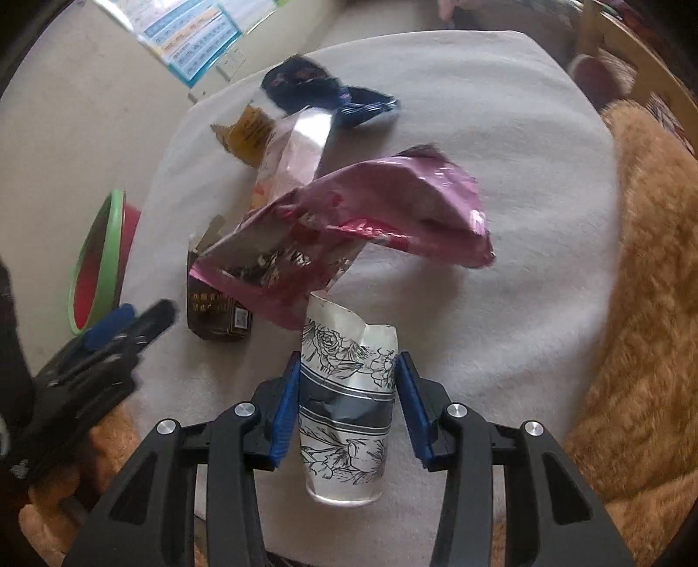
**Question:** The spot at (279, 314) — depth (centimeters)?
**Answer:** 14.2 centimeters.

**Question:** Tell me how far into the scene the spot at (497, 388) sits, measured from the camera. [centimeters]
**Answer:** 11.9 centimeters.

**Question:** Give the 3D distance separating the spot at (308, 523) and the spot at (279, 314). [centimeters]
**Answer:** 14.3 centimeters.

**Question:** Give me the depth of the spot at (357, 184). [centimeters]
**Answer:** 11.4 centimeters.

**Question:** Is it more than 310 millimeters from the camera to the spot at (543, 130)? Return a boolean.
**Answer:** False

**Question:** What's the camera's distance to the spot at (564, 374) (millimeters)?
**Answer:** 107 millimeters.

